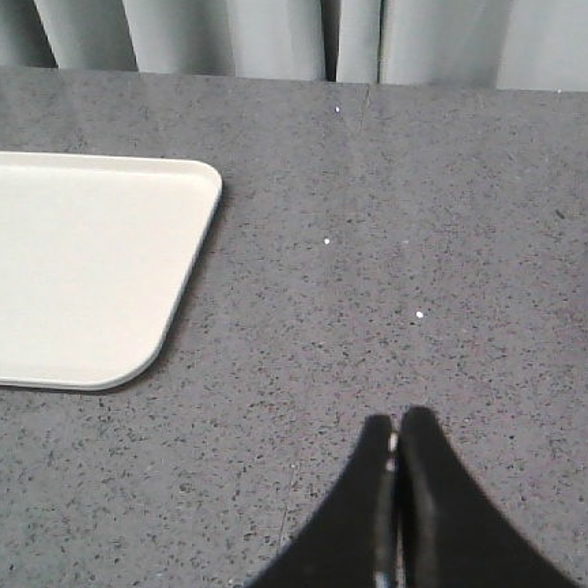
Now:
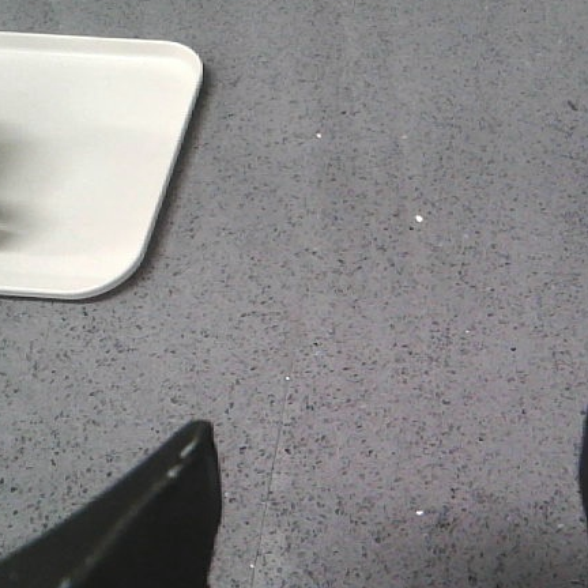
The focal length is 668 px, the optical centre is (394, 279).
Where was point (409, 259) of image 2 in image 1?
[410, 352]
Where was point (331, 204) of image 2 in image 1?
[337, 302]
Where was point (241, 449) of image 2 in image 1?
[246, 536]
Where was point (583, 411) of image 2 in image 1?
[581, 498]
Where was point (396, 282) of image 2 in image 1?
[398, 373]
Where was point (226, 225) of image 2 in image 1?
[238, 321]
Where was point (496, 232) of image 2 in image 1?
[492, 326]
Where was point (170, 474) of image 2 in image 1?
on the gripper
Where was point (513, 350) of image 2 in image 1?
[512, 438]
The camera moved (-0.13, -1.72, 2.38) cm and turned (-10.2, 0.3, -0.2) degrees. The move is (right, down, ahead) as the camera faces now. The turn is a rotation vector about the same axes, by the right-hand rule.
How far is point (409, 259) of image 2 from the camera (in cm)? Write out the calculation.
Match in image 1: (410, 352)
Lens distortion: small
Without the rotation = (410, 352) rotated by (10.2, -0.3, 0.2) degrees = (406, 233)
Shift in y = 233 - 259 = -26 px
Pixels from centre = 233 - 279 = -46 px
Depth = (focal length * move down - pixels from centre * move ahead) / shift = (668 * (-1.72) - (-46) * 2.38) / (-26) = (-1148.96 - (-109.48)) / (-26) = -1039.48 / (-26) = 40.0 cm
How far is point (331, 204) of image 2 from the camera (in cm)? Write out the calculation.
Match in image 1: (337, 302)
Lens distortion: small
Without the rotation = (337, 302) rotated by (10.2, -0.3, 0.2) degrees = (333, 182)
Shift in y = 182 - 204 = -22 px
Pixels from centre = 182 - 279 = -97 px
Depth = (focal length * move down - pixels from centre * move ahead) / shift = (668 * (-1.72) - (-97) * 2.38) / (-22) = (-1148.96 - (-230.86)) / (-22) = -918.1 / (-22) = 41.7 cm
